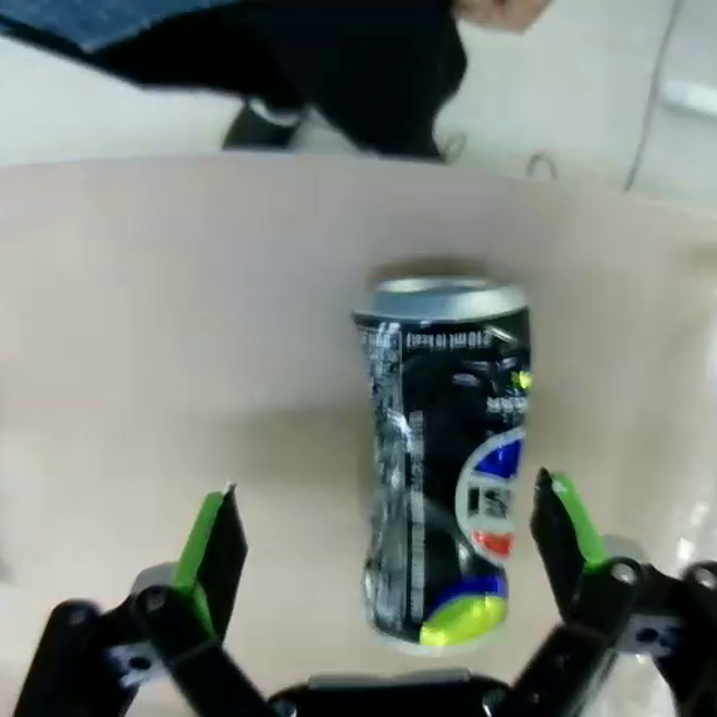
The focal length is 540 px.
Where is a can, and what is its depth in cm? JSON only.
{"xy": [447, 347], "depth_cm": 12.8}
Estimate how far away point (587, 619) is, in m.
0.082
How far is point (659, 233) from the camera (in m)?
0.146
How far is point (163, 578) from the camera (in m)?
0.097
